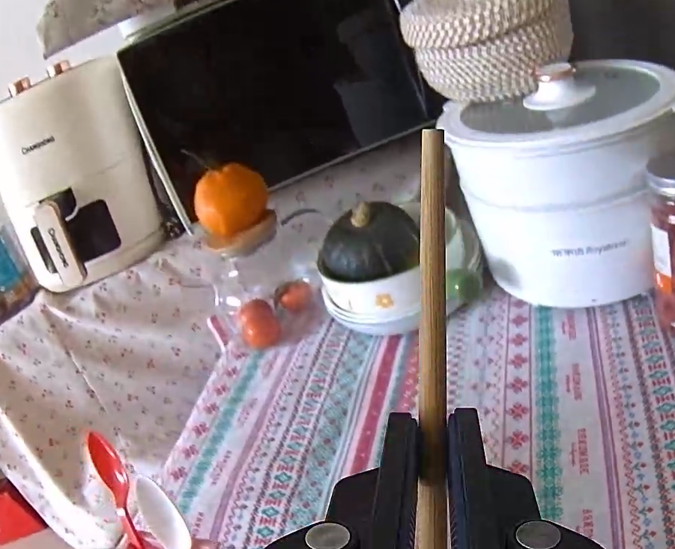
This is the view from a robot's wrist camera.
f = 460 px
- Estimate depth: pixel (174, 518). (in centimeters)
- 28.6 centimeters
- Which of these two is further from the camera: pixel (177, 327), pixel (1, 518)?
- Pixel (1, 518)
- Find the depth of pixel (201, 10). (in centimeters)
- 59.7 centimeters
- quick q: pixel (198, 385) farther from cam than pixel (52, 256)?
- Yep
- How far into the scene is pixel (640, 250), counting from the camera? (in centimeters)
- 42.4 centimeters
